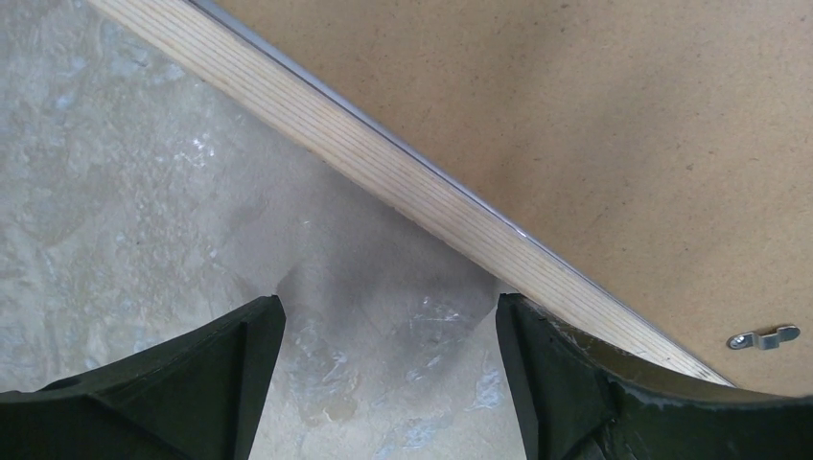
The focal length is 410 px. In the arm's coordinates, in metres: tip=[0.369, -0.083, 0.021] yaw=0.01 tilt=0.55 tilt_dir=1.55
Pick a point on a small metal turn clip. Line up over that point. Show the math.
Small metal turn clip: at (764, 336)
Spot straight below the gripper: (391, 295)
Offset right in the image ≈ 0.150 m
Offset up in the image ≈ -0.020 m
Image right, in the arm's axes = (cos(yaw), sin(yaw)) = (cos(0.01), sin(0.01)) = (1.000, 0.010)
Image up, in the arm's axes = (-sin(yaw), cos(yaw)) = (-0.010, 1.000)
Move = offset right · image right + offset up · image up = 0.150 · (1.000, 0.010) + (-0.020) · (-0.010, 1.000) = (0.150, -0.018) m
Goal = tip + move = (0.369, -0.083) + (0.150, -0.018) = (0.519, -0.101) m
Distance to move = √(0.150² + (-0.018)²) = 0.151 m
Lined up to begin with (within 0.02 m)? 0.151 ≥ 0.02, so no
